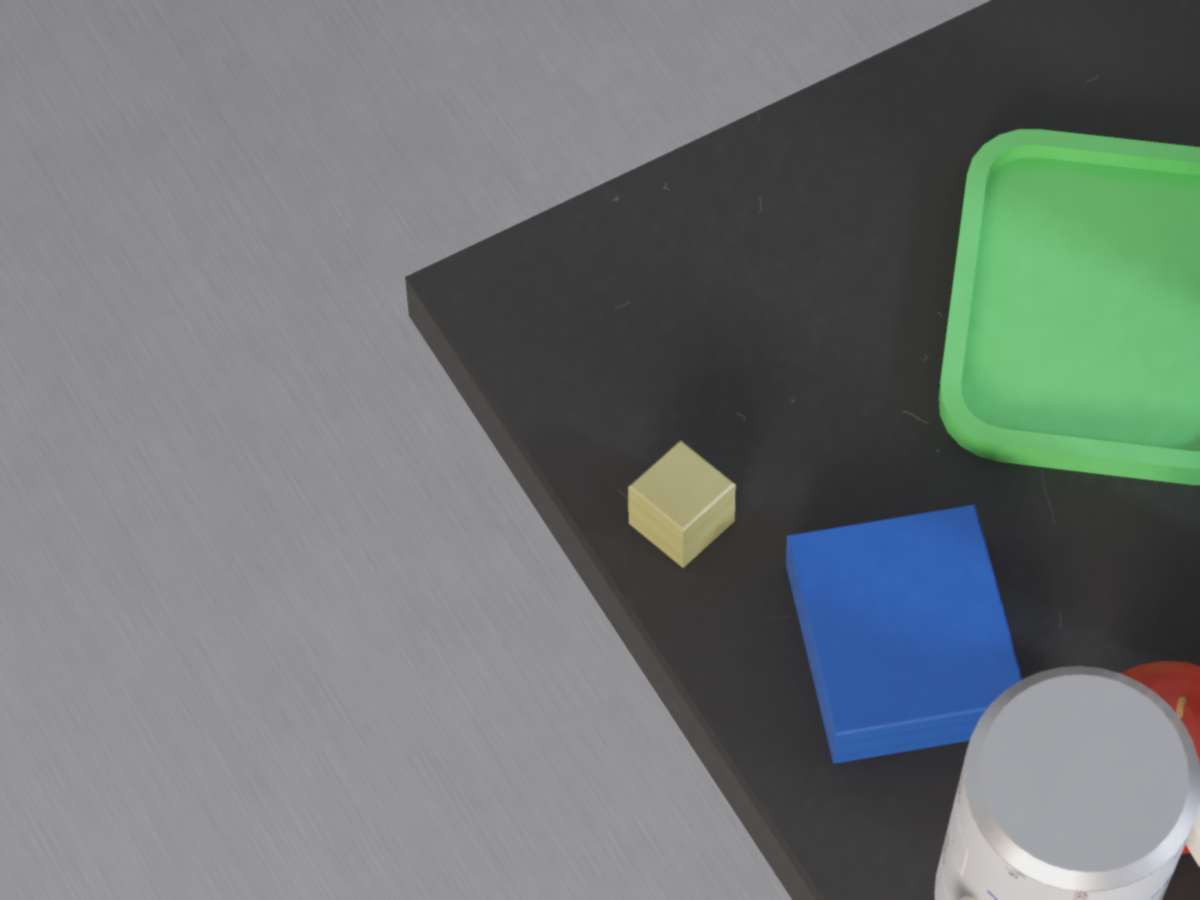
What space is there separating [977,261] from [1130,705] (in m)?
0.394

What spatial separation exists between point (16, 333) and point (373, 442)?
0.784 feet

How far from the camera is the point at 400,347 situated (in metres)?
2.586

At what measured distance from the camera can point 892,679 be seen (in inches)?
56.08

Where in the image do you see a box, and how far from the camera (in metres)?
[901,630], 1.434 metres

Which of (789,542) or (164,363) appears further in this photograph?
(164,363)

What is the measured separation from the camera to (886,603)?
144.0cm

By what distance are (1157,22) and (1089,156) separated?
0.075 m

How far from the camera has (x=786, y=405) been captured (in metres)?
1.509

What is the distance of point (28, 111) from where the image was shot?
268.6 centimetres

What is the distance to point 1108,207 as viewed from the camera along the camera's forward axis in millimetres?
1549

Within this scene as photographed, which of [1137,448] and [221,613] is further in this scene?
[221,613]

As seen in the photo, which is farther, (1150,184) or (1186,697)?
(1150,184)

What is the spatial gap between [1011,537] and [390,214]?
3.959ft

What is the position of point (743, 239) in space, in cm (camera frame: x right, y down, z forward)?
(5.3, -7.8, 154.8)

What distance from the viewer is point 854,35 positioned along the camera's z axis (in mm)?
2708

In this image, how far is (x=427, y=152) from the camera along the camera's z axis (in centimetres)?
266.4

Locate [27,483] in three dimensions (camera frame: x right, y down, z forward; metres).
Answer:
(-0.348, 0.020, 2.538)
